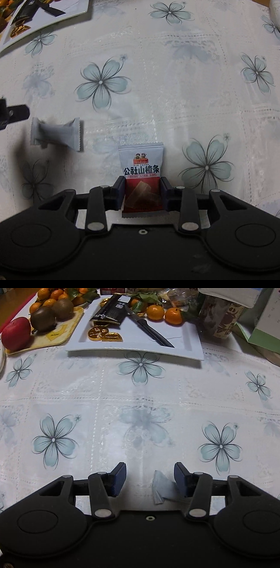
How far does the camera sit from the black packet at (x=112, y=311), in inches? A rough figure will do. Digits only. 10
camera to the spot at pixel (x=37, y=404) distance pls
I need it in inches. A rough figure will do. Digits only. 9
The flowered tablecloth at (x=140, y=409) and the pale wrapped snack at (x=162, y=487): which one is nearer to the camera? pale wrapped snack
